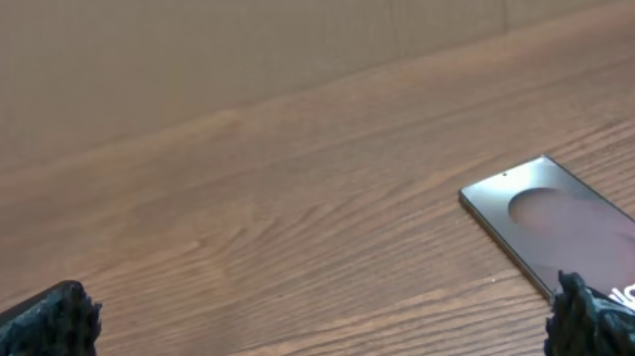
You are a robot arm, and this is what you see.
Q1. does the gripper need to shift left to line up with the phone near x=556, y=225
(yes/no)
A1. No.

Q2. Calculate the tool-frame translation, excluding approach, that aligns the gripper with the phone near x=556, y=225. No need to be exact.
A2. It's 0.15 m right and 0.12 m down in the gripper's frame.

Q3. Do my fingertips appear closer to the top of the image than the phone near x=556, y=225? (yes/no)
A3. No.

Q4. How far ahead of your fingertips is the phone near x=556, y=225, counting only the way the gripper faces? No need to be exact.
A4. Around 0.18 m forward.

